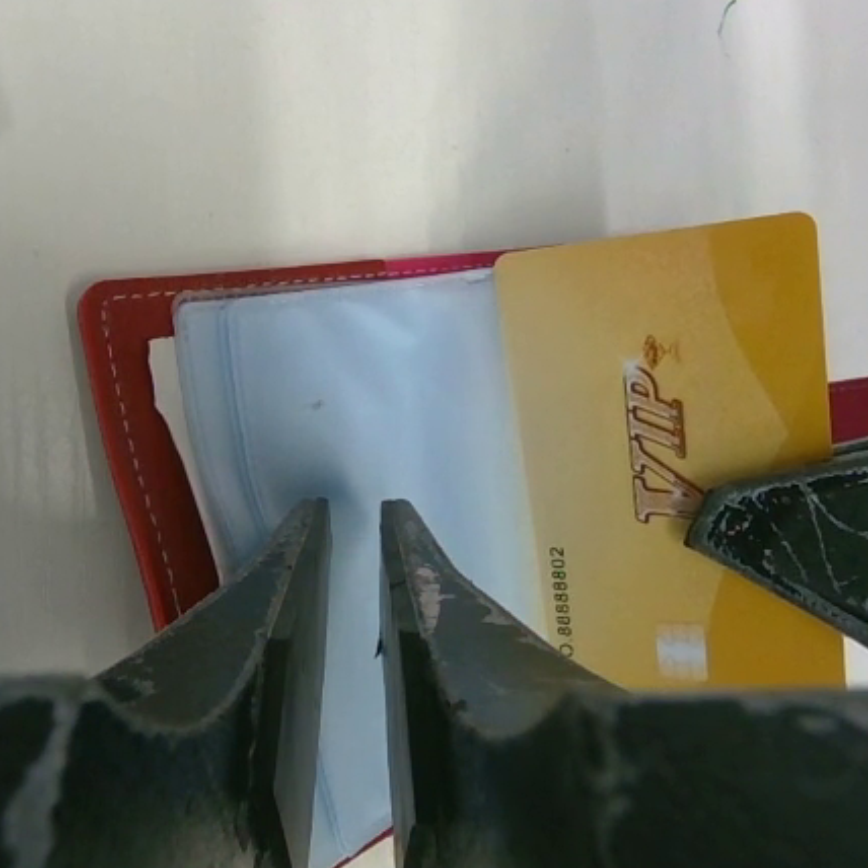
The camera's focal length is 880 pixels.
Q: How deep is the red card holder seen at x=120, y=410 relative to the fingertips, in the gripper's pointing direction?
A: About 7 mm.
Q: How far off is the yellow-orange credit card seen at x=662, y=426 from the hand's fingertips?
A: It measures 57 mm.
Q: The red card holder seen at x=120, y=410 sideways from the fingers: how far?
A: About 36 mm left.
